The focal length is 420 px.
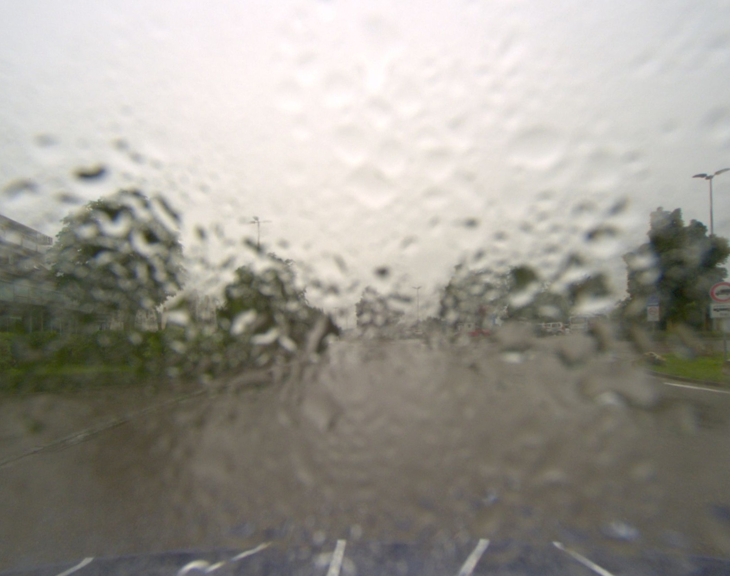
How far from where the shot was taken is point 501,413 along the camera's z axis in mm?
7586

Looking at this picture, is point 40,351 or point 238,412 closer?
point 238,412

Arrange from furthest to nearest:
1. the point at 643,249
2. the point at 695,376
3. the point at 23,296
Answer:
the point at 643,249 > the point at 23,296 > the point at 695,376

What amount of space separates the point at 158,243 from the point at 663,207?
28.3 m

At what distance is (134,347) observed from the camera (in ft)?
44.5

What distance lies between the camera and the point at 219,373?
1370cm

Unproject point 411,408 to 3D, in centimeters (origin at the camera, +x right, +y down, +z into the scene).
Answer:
(87, 238, 813)

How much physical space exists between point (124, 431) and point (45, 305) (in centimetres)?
2037

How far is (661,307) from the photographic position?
85.0 feet

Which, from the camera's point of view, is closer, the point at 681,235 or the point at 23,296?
the point at 23,296

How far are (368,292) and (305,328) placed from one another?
40.7 metres

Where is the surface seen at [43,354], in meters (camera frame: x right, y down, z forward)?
(-9.67, 2.01, 11.96)

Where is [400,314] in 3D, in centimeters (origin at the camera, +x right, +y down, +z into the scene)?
(434, 369, 5588)

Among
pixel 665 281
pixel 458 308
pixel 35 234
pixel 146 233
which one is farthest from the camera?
pixel 35 234

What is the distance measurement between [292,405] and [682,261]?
83.9 feet

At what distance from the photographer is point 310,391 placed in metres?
10.7

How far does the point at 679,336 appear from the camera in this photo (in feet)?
81.5

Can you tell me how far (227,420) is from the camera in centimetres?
737

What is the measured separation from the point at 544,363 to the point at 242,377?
36.3ft

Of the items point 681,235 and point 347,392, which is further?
point 681,235

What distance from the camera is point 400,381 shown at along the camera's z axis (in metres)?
12.0

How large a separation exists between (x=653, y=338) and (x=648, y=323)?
5518 mm

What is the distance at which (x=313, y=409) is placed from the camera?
8.22m
